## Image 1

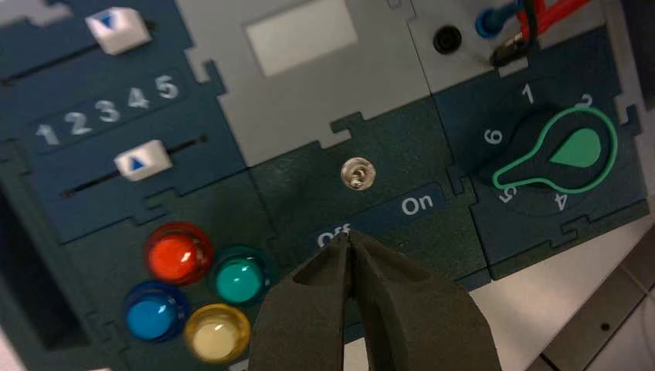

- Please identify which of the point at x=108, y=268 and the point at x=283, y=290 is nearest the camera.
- the point at x=283, y=290
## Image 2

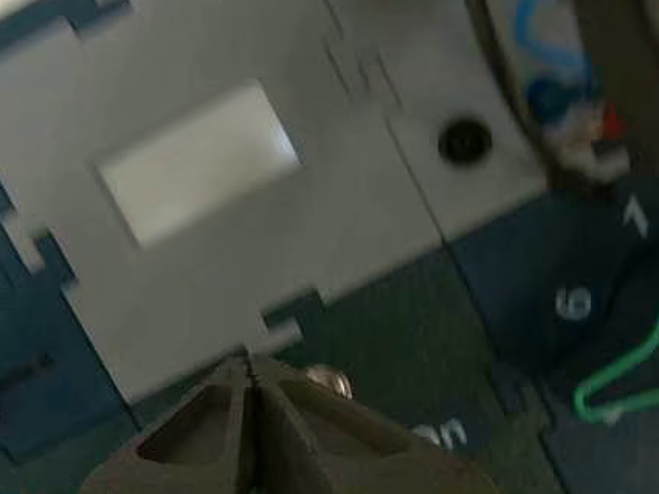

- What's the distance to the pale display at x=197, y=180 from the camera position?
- roughly 0.178 m
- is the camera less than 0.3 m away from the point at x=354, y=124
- yes
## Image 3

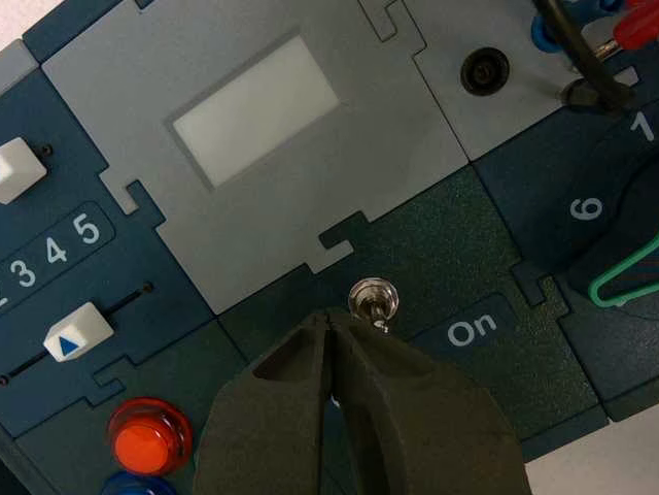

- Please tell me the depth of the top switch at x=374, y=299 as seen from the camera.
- roughly 0.153 m
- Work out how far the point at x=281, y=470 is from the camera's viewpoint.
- roughly 0.069 m
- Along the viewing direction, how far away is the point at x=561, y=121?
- roughly 0.142 m
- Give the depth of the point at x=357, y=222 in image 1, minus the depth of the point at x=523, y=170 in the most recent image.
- 0.030 m
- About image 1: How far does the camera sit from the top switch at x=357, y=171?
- roughly 0.170 m
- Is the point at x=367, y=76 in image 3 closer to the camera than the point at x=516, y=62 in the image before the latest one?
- yes
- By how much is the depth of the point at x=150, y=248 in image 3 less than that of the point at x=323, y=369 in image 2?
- 0.040 m
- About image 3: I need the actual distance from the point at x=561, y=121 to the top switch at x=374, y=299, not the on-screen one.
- roughly 0.080 m
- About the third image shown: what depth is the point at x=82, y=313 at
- roughly 0.144 m
